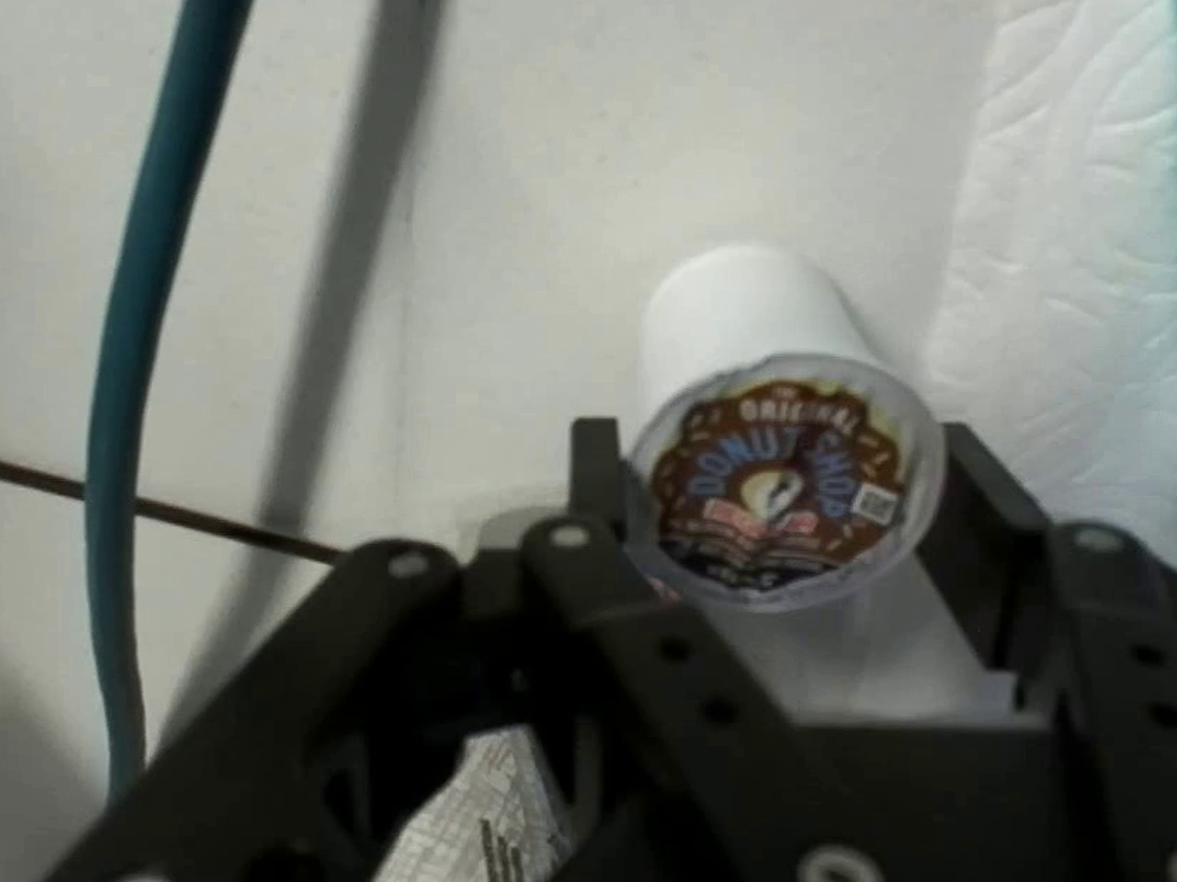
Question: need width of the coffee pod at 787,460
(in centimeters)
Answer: Around 4.3cm, I'd say.

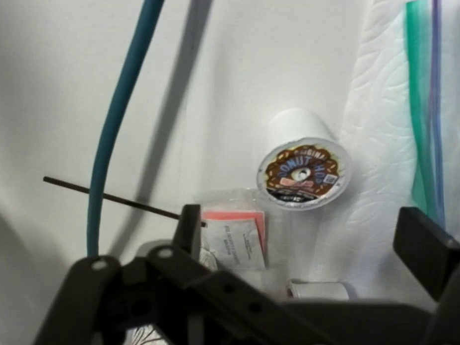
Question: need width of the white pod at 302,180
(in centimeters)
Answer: Around 4.7cm, I'd say.

